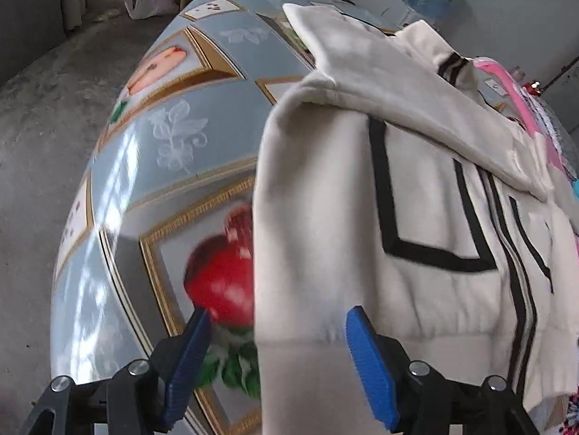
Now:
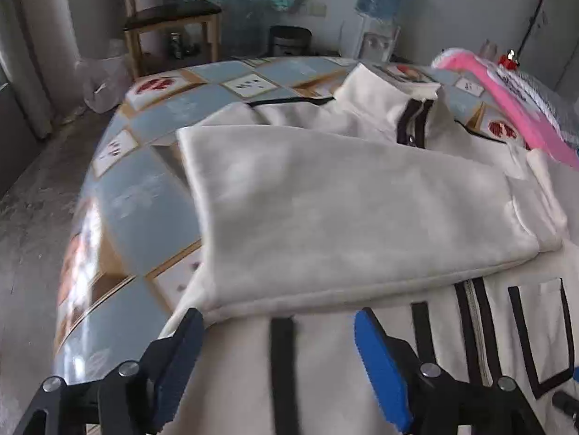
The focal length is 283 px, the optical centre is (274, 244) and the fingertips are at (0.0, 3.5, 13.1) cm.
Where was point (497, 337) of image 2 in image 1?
[506, 222]
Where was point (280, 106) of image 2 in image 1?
[360, 22]
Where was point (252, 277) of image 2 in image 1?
[358, 86]
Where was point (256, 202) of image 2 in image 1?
[351, 56]
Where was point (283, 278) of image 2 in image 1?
[380, 94]
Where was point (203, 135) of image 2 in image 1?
[307, 12]
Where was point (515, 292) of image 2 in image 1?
[514, 203]
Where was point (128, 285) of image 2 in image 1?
[236, 81]
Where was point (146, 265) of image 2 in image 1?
[256, 74]
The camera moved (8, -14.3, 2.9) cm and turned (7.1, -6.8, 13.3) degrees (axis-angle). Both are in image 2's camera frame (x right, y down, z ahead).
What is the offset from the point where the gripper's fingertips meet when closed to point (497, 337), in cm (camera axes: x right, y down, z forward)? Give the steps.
Match in image 1: (506, 222)
Lens distortion: too large to triangulate
Depth ≈ 18.0 cm
Right of the camera ≈ 19.4 cm
Down from the camera ≈ 8.1 cm
Offset = (right, down, depth) - fingertips = (19.4, 8.1, 18.0) - (0.0, 3.5, 13.1) = (19.4, 4.6, 4.9) cm
Between the fingers? no
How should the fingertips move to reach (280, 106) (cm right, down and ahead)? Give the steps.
Match in image 1: (360, 22)
Lens distortion: too large to triangulate
Depth ≈ 30.1 cm
Right of the camera ≈ 0.6 cm
Down from the camera ≈ -15.9 cm
Offset = (right, down, depth) - fingertips = (0.6, -15.9, 30.1) - (0.0, 3.5, 13.1) = (0.6, -19.4, 17.0) cm
Between the fingers? no
